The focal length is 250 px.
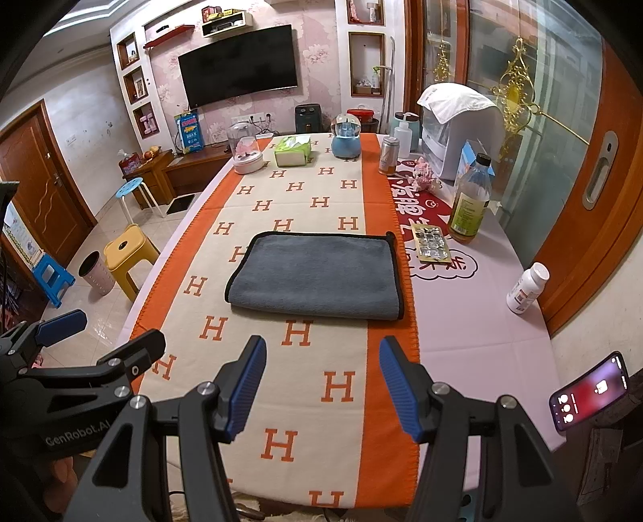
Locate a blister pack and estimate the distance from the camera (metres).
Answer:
(432, 242), 0.476 metres

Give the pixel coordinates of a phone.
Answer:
[589, 396]

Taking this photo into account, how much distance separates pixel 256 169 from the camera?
74.1 cm

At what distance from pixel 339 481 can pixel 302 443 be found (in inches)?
2.91

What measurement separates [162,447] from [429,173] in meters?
0.689

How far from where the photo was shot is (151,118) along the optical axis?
1.725m

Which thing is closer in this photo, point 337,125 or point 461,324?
point 461,324

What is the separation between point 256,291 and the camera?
40.5 cm

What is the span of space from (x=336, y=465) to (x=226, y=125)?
8.646 feet

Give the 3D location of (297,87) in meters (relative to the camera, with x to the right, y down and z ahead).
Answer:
(-0.225, -1.661, 1.689)

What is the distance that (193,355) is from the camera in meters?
0.356

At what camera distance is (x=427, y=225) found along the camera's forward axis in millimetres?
515

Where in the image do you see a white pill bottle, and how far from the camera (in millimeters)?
(527,287), 317 millimeters

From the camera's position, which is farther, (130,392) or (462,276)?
(462,276)

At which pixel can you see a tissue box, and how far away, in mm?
[293,151], 697 mm

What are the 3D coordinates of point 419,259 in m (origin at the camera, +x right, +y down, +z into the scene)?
(0.191, -0.032, 0.458)

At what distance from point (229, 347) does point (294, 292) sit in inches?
5.62

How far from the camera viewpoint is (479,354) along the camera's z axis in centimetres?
32.6

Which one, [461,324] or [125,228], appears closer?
[461,324]

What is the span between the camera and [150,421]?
0.061 m

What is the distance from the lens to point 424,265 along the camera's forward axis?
1.477ft
